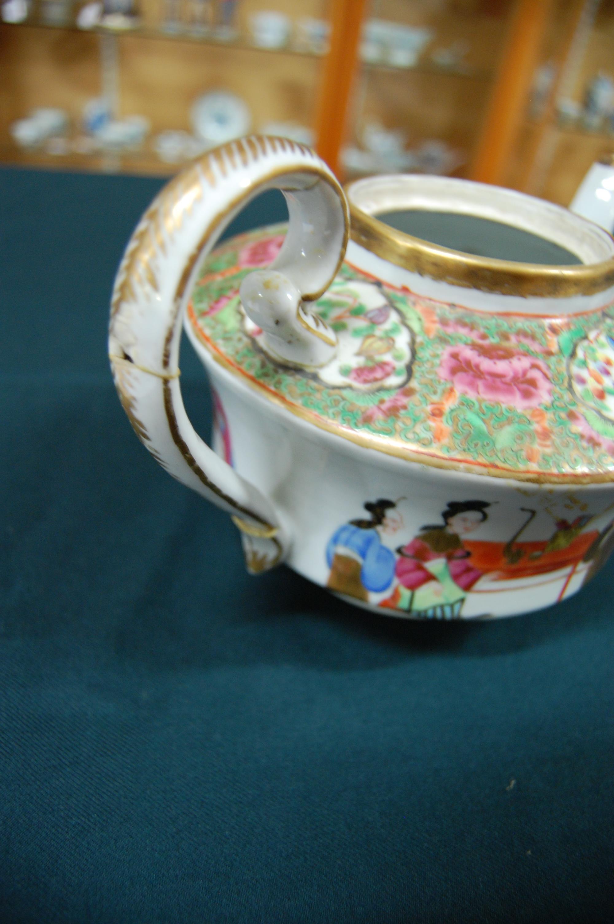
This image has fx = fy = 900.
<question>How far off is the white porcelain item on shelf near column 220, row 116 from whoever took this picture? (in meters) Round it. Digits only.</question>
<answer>3.11</answer>
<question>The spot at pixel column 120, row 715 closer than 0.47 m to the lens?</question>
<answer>no</answer>
